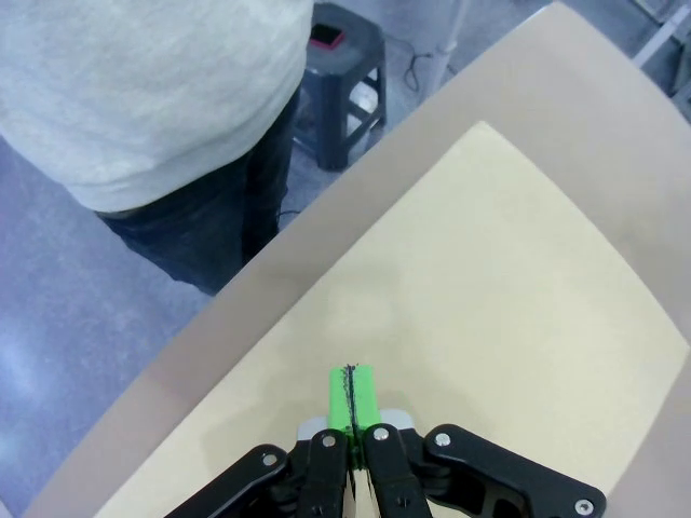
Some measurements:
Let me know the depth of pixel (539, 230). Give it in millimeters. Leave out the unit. 199
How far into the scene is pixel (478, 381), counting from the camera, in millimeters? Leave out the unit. 180
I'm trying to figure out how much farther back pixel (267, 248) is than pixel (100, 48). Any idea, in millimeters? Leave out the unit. 110
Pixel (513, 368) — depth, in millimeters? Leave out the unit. 182
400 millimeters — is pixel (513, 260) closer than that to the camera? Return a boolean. true
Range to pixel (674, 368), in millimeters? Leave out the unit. 187
